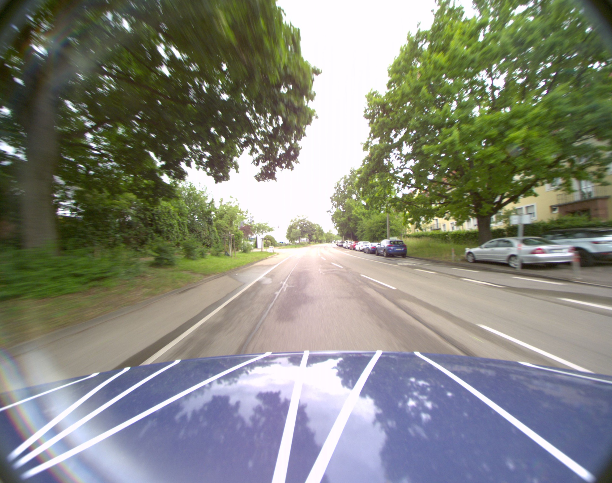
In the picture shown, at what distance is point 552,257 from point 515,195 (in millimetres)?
9625

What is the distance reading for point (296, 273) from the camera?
38.6 ft

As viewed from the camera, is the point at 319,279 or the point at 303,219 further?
the point at 303,219

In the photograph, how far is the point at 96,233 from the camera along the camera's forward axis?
11677 mm

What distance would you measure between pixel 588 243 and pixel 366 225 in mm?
34940

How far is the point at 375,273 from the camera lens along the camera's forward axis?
10996 millimetres

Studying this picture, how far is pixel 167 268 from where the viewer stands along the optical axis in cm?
1013

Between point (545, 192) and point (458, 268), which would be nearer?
point (458, 268)

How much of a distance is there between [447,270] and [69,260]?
1521 centimetres

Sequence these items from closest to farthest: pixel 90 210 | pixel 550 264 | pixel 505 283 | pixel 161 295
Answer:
1. pixel 161 295
2. pixel 505 283
3. pixel 550 264
4. pixel 90 210

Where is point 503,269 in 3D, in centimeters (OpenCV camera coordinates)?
(971, 126, 1066)

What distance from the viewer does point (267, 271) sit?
41.2ft

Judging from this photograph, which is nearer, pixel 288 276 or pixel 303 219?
pixel 288 276

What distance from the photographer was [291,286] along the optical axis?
820cm

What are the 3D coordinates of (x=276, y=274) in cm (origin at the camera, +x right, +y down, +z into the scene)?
(-162, 163, 1149)

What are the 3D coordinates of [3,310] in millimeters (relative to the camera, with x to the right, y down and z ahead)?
(-5685, 1242, 4020)

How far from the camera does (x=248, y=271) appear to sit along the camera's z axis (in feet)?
41.8

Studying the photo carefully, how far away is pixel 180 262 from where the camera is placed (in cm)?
1173

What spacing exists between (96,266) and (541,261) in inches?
605

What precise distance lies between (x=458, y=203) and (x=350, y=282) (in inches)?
473

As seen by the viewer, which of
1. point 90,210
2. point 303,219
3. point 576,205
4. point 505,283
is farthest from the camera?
point 303,219

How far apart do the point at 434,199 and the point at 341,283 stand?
1765 centimetres

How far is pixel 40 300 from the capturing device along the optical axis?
444 cm
